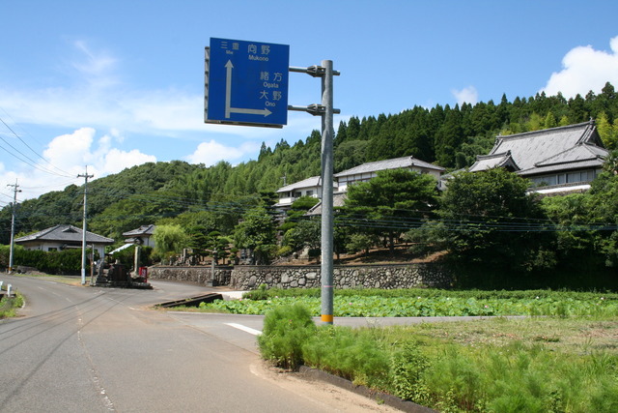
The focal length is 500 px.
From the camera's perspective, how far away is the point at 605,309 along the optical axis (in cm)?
1733

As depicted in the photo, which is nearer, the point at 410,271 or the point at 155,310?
the point at 155,310

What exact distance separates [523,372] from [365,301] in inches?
749

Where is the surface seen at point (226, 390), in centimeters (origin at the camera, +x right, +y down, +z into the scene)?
(-111, 247, 671)

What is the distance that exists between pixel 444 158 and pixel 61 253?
1911 inches

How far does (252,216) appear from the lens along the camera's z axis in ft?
139

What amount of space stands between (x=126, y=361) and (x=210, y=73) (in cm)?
530

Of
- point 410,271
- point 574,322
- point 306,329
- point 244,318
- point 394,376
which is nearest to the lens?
point 394,376

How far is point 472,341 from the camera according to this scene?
944 centimetres

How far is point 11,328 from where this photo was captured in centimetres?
1293

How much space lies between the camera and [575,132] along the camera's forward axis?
46438mm

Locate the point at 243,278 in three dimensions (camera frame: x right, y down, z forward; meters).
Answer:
(-4.78, 5.24, 36.59)

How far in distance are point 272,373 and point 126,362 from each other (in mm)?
2595

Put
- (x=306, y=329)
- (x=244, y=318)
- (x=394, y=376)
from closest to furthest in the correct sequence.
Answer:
(x=394, y=376)
(x=306, y=329)
(x=244, y=318)

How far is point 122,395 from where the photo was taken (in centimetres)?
636

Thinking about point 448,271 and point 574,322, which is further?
point 448,271

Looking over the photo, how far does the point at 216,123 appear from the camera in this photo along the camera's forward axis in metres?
9.09

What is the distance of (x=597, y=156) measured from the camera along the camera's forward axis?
125 feet

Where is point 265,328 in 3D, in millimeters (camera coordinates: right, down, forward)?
(-765, 2117, 8680)

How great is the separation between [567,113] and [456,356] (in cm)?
7300

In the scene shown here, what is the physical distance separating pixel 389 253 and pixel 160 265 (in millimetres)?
27848

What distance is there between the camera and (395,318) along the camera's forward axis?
1672cm
